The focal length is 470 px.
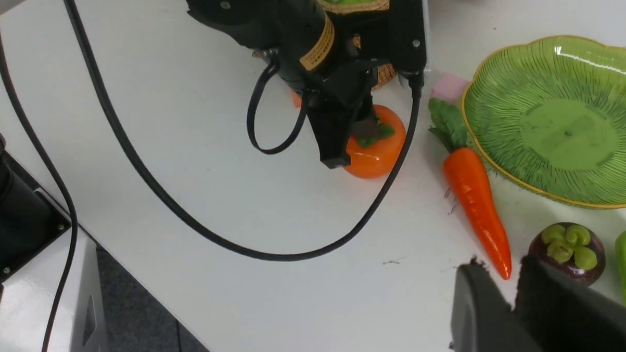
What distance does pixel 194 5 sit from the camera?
0.278 m

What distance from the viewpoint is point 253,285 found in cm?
49.6

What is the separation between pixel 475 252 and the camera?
48.6 centimetres

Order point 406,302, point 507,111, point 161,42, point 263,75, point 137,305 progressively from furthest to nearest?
point 137,305
point 161,42
point 507,111
point 406,302
point 263,75

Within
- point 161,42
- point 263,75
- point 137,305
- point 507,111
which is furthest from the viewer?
point 137,305

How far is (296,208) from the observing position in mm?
543

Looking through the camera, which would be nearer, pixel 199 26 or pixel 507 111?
pixel 507 111

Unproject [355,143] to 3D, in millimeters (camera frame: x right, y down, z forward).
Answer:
(45, -35, 507)

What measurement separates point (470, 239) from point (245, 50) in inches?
16.90

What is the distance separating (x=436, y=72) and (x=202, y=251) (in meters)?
0.385

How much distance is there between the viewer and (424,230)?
1.663 ft

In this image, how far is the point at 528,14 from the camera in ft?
2.246

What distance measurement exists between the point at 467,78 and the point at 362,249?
0.283 meters

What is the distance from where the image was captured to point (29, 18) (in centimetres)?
83.7

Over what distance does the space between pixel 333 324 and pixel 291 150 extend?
22.7cm

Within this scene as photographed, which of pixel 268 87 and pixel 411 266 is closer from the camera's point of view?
pixel 411 266

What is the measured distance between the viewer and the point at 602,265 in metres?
0.421

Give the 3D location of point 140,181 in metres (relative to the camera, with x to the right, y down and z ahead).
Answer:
(-0.216, 0.007, 0.595)

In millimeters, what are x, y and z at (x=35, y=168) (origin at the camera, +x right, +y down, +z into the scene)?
(-367, -10, 631)

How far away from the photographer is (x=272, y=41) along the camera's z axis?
0.314 metres

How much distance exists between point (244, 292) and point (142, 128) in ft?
0.955

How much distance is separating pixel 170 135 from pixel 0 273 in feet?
0.824

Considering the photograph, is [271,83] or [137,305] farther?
[137,305]
